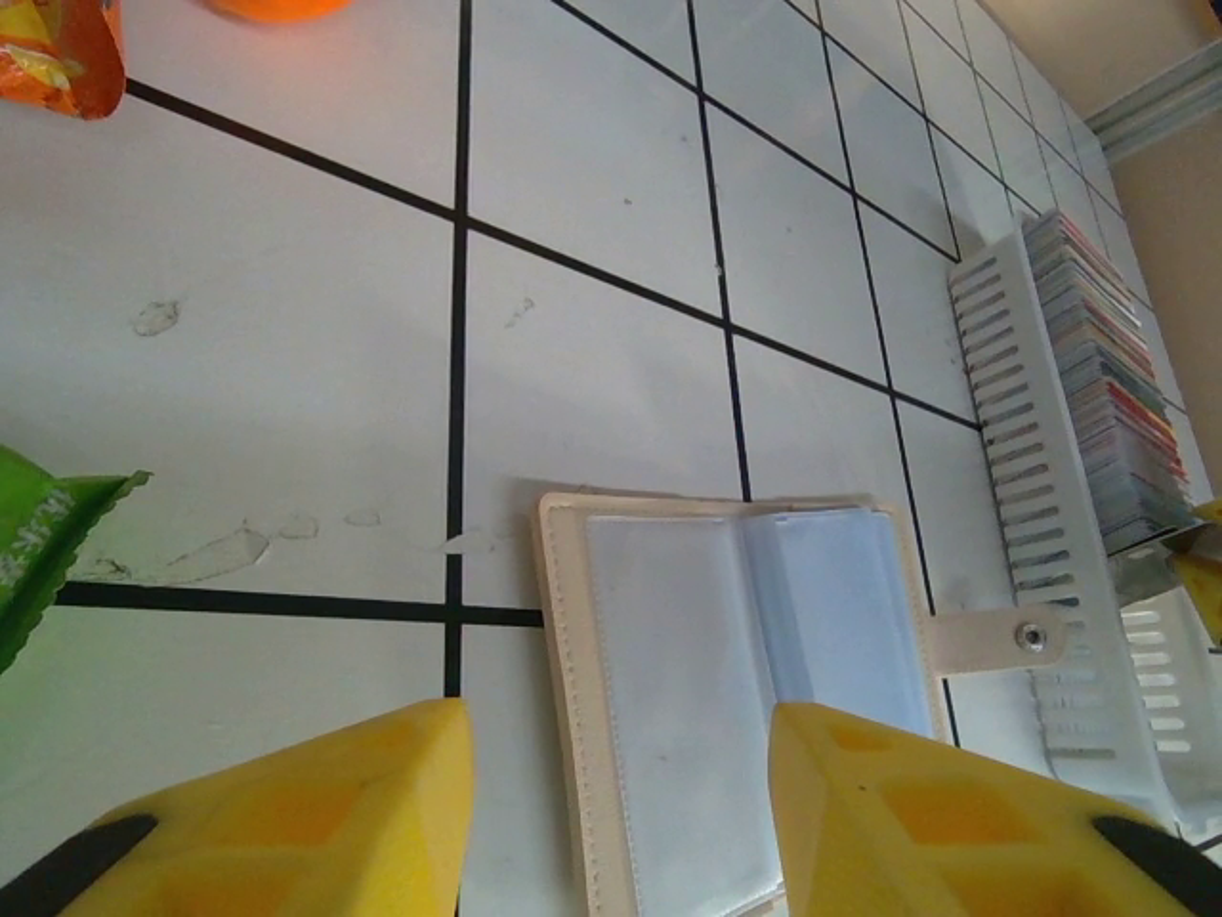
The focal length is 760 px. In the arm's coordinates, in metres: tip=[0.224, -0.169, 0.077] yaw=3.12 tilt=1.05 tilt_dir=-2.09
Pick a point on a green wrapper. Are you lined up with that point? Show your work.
Green wrapper: pixel (39, 554)
Going straight down, the gripper lands at: (381, 753)
Gap right in the picture ≈ -0.061 m
Gap up in the picture ≈ 0.024 m
Picture right, in the arm's axes = (cos(yaw), sin(yaw)) = (cos(3.12), sin(3.12)) = (-1.000, 0.022)
Picture up, in the arm's axes = (-sin(yaw), cos(yaw)) = (-0.022, -1.000)
Move = gap right * picture right + gap up * picture up = -0.061 * (-1.000, 0.022) + 0.024 * (-0.022, -1.000) = (0.060, -0.025) m
Target = tip + move = (0.224, -0.169) + (0.060, -0.025) = (0.284, -0.194) m
Distance to move = sqrt(0.060^2 + (-0.025)^2) = 0.065 m
Lined up (within 0.02 m)? 0.065 >= 0.02, so no
